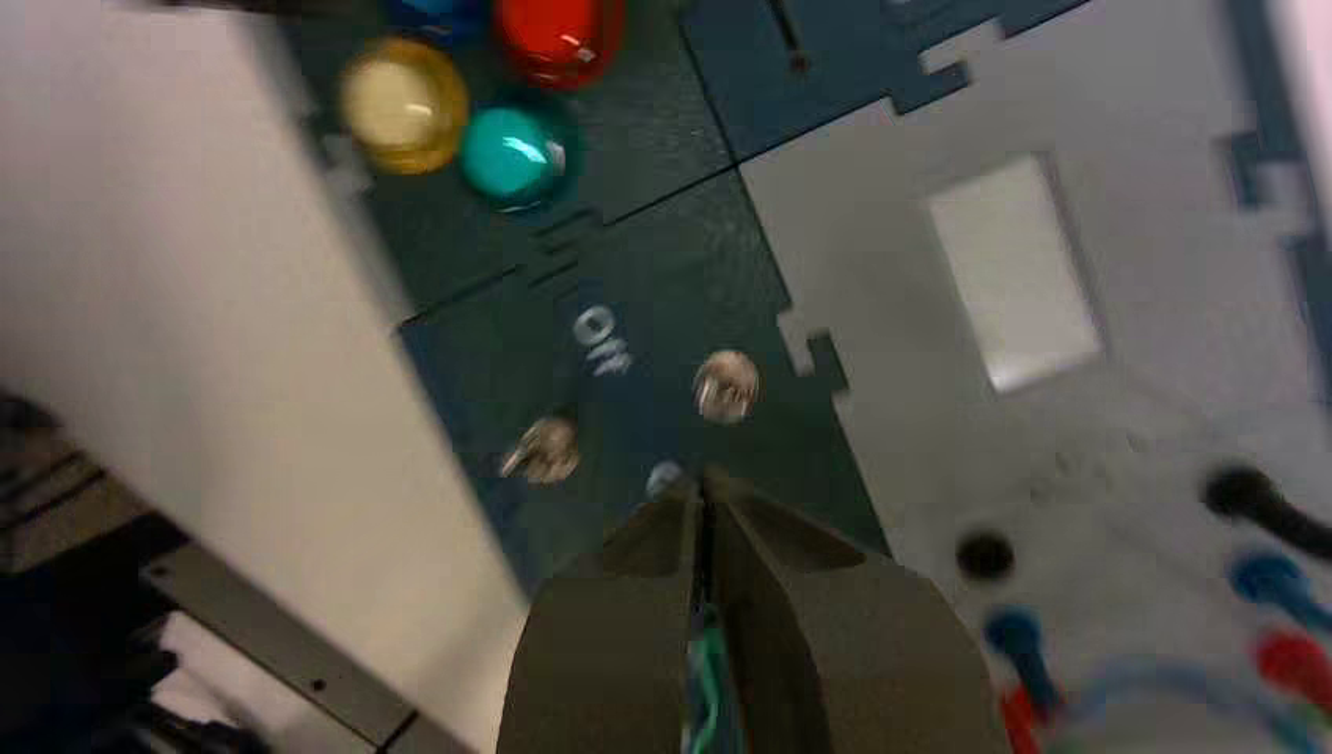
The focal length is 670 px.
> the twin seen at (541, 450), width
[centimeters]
roughly 2.0 centimeters
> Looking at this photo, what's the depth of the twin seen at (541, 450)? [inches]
roughly 7.4 inches
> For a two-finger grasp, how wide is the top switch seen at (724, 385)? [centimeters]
roughly 1.7 centimeters
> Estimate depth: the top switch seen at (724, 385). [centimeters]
roughly 17.4 centimeters
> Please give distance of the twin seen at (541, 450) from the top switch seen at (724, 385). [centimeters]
roughly 5.6 centimeters
